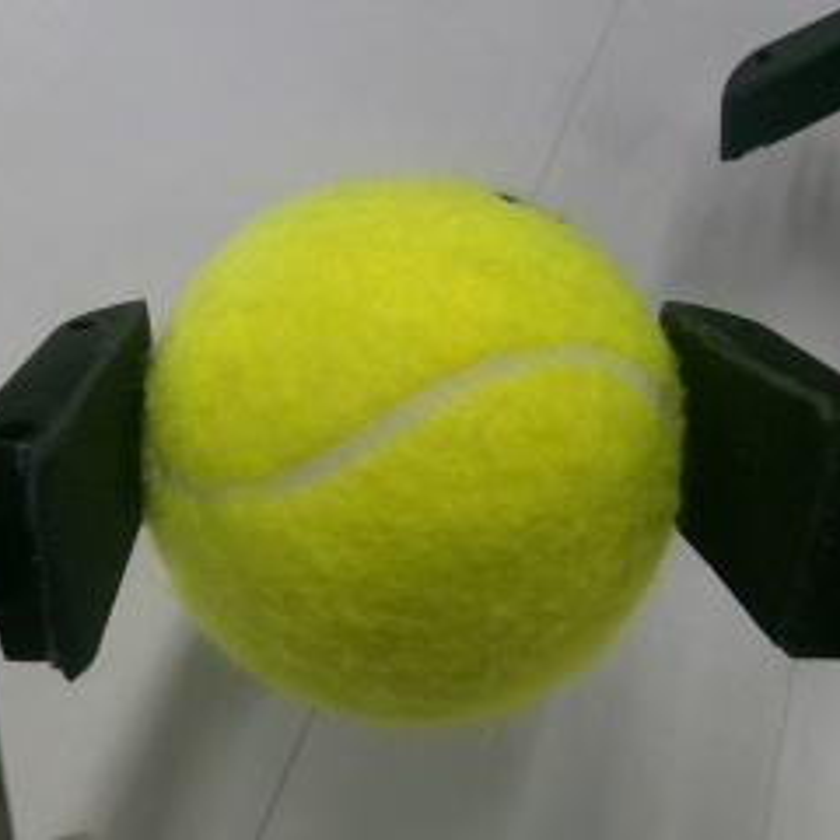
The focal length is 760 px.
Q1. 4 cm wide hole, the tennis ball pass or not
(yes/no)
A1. No

